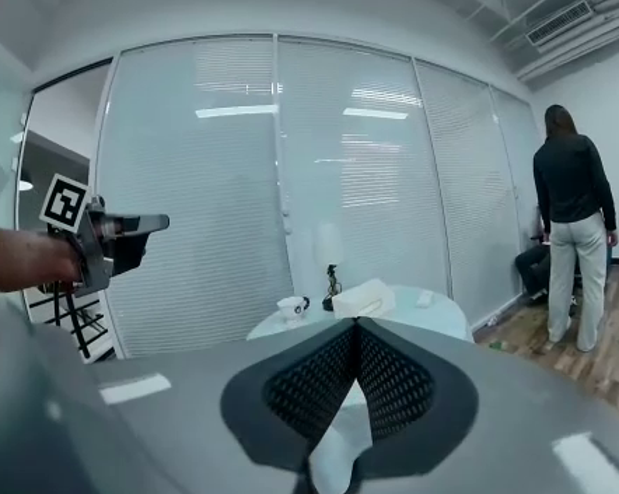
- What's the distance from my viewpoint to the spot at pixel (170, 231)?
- In camera coordinates, the spot at pixel (170, 231) has a depth of 104.8 cm.
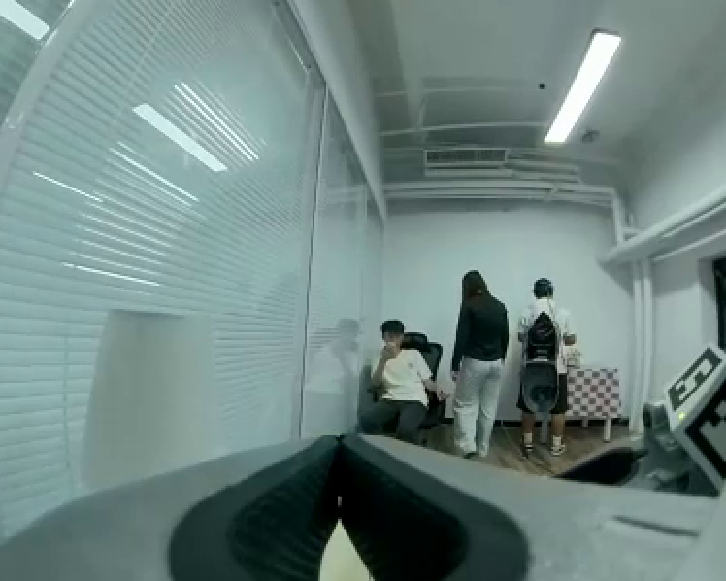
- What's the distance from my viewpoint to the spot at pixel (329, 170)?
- In camera coordinates, the spot at pixel (329, 170) has a depth of 147.2 cm.
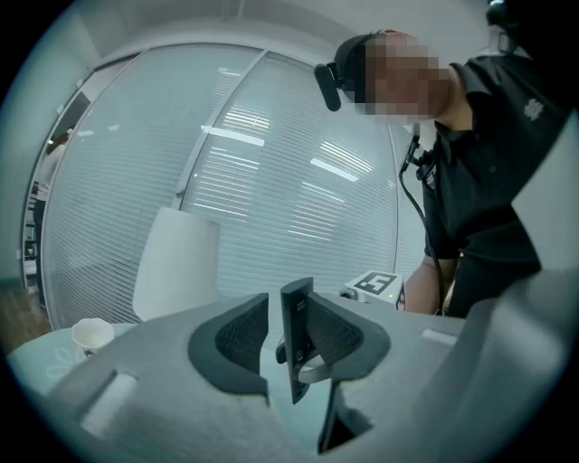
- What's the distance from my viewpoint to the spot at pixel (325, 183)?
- In camera coordinates, the spot at pixel (325, 183) has a depth of 57.9 cm.
